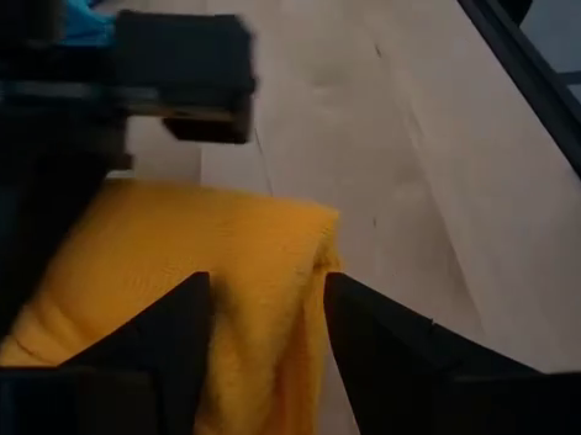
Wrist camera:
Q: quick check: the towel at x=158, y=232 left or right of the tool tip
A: left
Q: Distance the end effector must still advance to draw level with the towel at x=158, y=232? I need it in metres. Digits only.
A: 0.025
